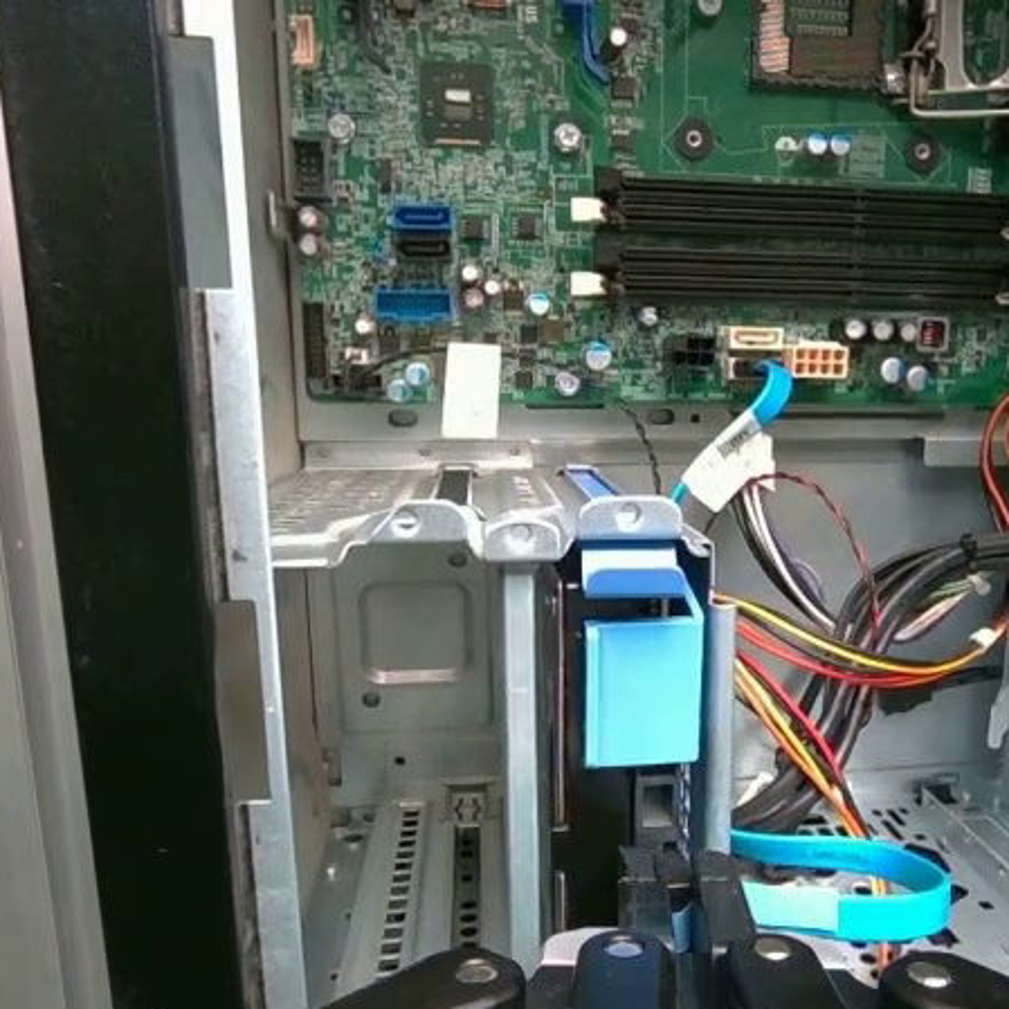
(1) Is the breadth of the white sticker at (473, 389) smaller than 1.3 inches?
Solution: Yes.
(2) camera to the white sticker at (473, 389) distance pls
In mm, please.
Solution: Around 221 millimeters.
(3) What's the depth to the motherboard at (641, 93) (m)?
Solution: Around 0.268 meters.
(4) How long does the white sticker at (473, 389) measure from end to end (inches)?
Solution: Around 0.9 inches.
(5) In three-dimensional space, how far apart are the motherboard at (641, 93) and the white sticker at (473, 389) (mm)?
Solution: Around 118 millimeters.
